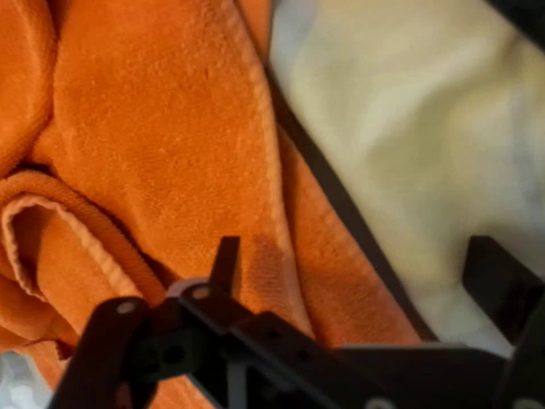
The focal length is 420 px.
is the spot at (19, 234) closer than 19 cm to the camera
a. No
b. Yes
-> a. No
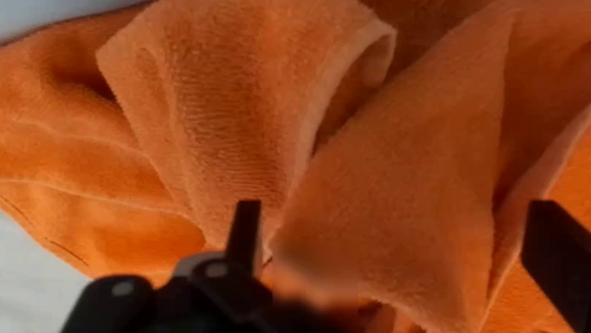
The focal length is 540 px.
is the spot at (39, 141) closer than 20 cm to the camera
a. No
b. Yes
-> a. No
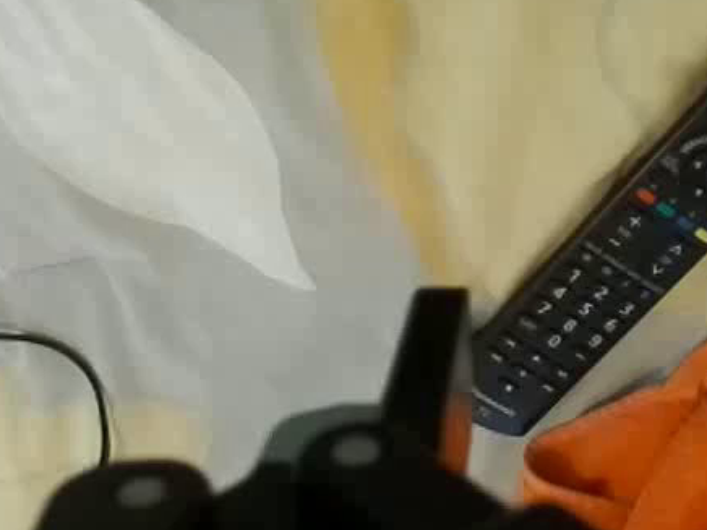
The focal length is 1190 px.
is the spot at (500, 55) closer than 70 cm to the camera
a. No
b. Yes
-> b. Yes
